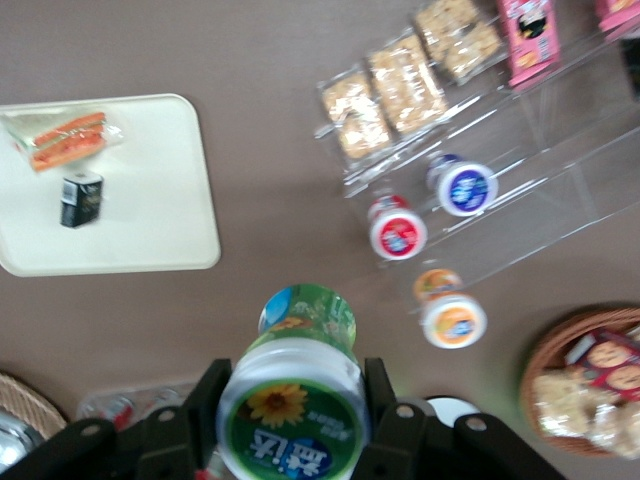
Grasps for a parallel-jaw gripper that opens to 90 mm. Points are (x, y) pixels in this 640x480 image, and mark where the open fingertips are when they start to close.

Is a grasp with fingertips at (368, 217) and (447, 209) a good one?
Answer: No

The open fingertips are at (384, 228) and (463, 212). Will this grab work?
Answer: No

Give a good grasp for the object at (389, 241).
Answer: [[363, 238], [428, 216]]

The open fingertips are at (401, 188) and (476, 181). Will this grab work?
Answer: No

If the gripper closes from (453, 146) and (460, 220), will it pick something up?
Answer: Yes

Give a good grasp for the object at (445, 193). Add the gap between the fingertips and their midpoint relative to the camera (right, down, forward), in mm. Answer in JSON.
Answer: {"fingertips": [[435, 211], [484, 154]], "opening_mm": 79, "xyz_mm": [148, -62, 423]}

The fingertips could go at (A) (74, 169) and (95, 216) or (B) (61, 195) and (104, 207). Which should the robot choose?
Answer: B

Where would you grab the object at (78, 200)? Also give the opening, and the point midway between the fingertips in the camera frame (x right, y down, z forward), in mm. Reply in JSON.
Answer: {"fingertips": [[57, 203], [110, 196]], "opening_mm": 87, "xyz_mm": [-363, -61, 575]}

